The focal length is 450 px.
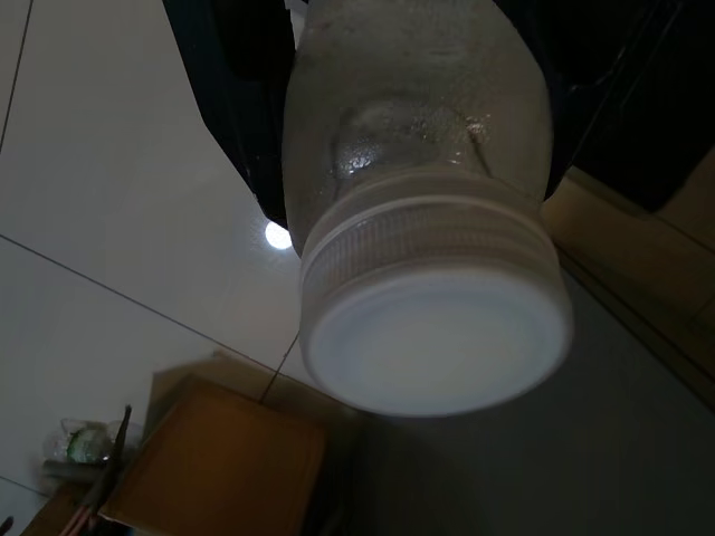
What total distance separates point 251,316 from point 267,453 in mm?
245

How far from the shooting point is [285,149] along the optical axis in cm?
7.5

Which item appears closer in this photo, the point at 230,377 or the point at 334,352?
the point at 334,352

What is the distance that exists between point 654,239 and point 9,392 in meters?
1.298

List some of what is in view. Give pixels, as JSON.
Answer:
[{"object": "white-capped clear bottle", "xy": [430, 269]}]

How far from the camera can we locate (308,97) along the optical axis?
73 mm

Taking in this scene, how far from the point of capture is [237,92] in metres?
0.068

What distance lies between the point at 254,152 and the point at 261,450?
0.825 metres

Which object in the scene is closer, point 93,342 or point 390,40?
point 390,40

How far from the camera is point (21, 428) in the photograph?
882 millimetres

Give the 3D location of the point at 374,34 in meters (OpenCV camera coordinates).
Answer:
(0.003, -0.036, 0.072)

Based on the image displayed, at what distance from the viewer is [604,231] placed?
0.934m

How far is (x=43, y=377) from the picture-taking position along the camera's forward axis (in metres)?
0.837

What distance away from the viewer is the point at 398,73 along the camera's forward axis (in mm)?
69

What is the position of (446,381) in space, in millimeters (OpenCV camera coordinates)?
(14, 19, 73)

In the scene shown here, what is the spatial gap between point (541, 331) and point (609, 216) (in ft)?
3.224

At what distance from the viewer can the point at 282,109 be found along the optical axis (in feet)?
0.242
